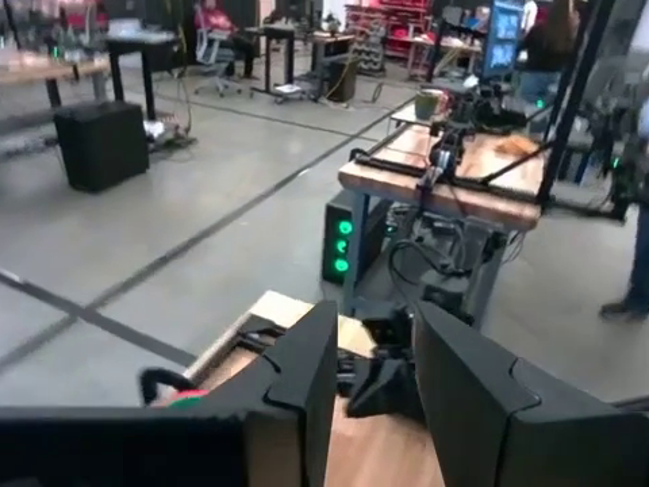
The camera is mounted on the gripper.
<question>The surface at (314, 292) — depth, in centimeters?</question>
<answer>Around 248.2 cm.</answer>
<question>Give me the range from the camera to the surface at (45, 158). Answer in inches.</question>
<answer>Around 153.7 in.</answer>
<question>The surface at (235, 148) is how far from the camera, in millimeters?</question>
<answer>Around 4488 mm.</answer>
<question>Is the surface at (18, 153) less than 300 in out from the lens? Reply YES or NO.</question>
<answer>YES.</answer>
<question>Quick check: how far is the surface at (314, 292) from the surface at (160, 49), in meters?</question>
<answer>Around 2.809 m.</answer>
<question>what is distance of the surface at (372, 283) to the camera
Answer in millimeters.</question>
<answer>Around 2240 mm.</answer>
